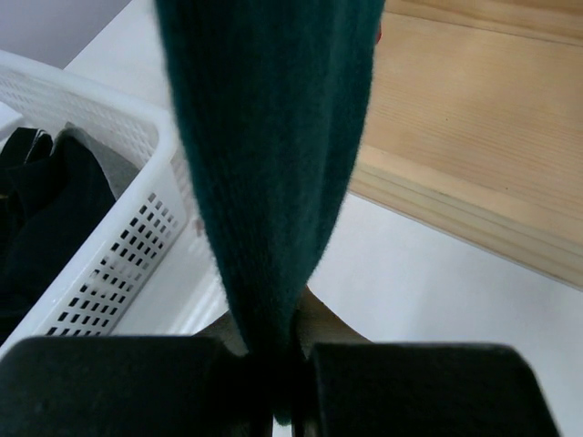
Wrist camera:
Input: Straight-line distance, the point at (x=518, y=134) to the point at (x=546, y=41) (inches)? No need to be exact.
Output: about 4 inches
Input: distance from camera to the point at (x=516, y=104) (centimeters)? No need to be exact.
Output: about 30 centimeters
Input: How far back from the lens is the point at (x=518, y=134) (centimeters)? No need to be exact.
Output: about 29 centimeters
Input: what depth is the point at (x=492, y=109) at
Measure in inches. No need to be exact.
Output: about 12 inches
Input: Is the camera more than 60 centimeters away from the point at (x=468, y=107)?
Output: no
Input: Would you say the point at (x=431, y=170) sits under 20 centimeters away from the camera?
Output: no
